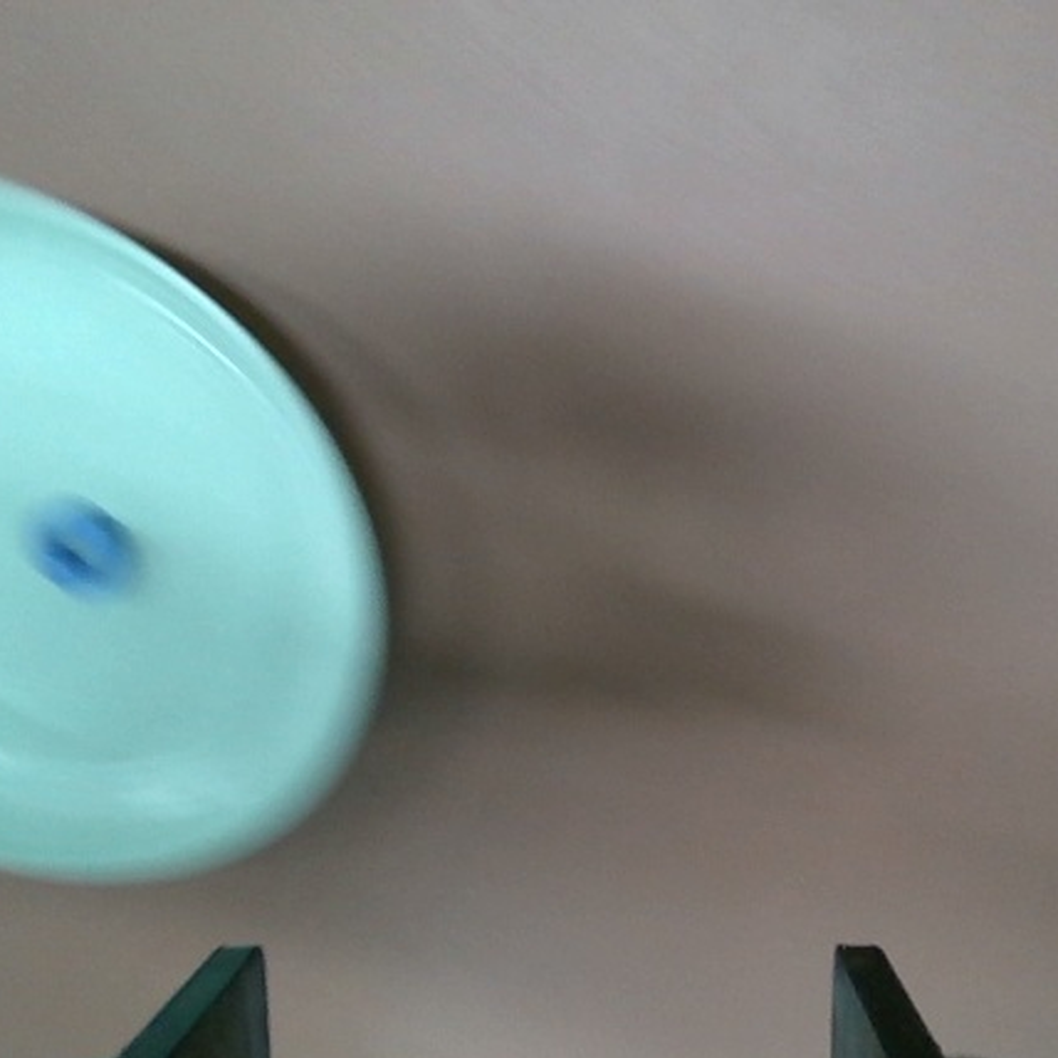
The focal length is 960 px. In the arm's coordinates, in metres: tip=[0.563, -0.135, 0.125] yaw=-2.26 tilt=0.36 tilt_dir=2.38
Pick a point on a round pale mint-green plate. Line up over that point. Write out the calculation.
Round pale mint-green plate: pixel (142, 723)
Where the gripper would land: (589, 617)
Offset right in the picture ≈ -0.139 m
Offset up in the picture ≈ -0.031 m
Picture right, in the arm's axes = (cos(yaw), sin(yaw)) = (cos(-2.26), sin(-2.26)) = (-0.636, -0.772)
Picture up, in the arm's axes = (-sin(yaw), cos(yaw)) = (0.772, -0.636)
Move = offset right × picture right + offset up × picture up = -0.139 × (-0.636, -0.772) + (-0.031) × (0.772, -0.636) = (0.064, 0.127) m
New position = tip + move = (0.563, -0.135) + (0.064, 0.127) = (0.627, -0.008) m
Length of the move = √(0.064² + 0.127²) = 0.142 m
Already lined up (within 0.02 m)? 0.142 ≥ 0.02, so no
